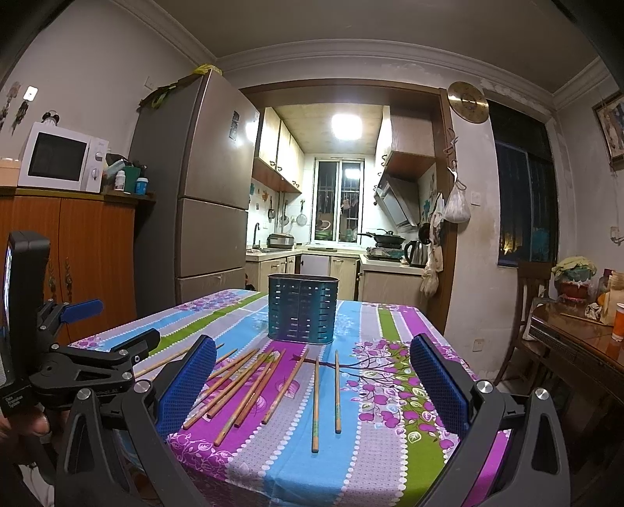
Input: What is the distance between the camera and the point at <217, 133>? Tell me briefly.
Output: Depth: 101 centimeters.
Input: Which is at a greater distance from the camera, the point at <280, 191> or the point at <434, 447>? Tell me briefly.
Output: The point at <280, 191> is the more distant one.
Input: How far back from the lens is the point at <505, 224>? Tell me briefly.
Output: It's about 128 centimeters away.
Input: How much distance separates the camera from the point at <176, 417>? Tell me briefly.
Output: It's about 7 centimeters away.
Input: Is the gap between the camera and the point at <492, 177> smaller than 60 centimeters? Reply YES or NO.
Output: NO
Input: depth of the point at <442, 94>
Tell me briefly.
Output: The depth is 121 centimeters.
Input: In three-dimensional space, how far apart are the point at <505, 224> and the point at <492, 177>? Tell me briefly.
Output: About 35 centimeters.
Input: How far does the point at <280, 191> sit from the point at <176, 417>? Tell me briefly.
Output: ~370 centimeters
